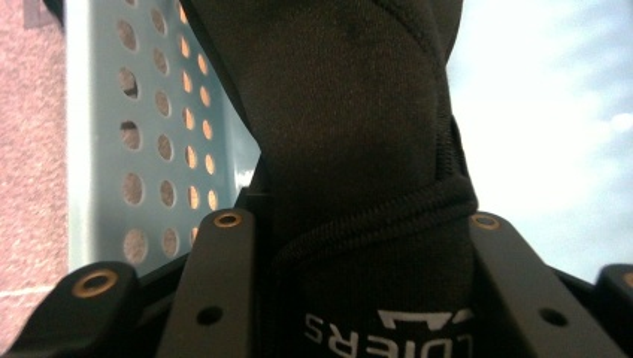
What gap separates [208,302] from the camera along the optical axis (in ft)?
0.189

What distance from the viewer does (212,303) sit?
5.7cm

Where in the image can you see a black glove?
[359,149]
